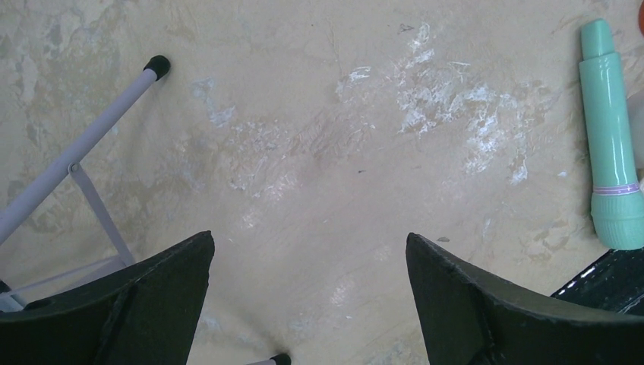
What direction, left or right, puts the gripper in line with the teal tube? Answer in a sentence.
For alignment with the teal tube, the direction of travel is right.
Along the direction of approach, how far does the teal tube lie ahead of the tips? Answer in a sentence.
In the gripper's forward direction, the gap from the tips to the teal tube measures 5.0 inches.
